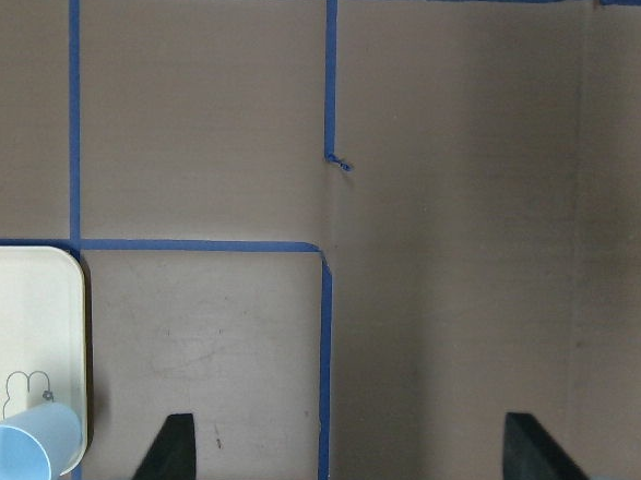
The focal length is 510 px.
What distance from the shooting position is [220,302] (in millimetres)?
487

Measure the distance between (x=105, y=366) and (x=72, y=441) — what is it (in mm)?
71

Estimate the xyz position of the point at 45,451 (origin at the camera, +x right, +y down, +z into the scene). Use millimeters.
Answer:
(-224, 172, 408)

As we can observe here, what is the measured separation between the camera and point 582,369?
496mm

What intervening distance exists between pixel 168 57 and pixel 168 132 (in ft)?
0.23

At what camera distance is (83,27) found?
0.47 meters

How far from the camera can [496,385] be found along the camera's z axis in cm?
49.5

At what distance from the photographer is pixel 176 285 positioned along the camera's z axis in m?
0.48

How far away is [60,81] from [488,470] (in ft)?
1.83

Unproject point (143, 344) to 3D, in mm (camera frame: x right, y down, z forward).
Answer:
(-171, 101, 488)

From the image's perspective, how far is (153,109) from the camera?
18.76 inches

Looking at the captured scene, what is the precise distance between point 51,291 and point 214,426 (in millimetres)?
203

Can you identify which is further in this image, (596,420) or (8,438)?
(596,420)

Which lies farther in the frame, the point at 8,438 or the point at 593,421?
the point at 593,421

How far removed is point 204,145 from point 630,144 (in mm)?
406

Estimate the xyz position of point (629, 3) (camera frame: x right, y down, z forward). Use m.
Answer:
(0.293, -0.224, 0.481)

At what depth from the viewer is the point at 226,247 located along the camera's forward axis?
0.48 metres

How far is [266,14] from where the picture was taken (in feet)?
1.56

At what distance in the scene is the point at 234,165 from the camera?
0.48 m

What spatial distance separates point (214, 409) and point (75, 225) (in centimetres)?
22.2
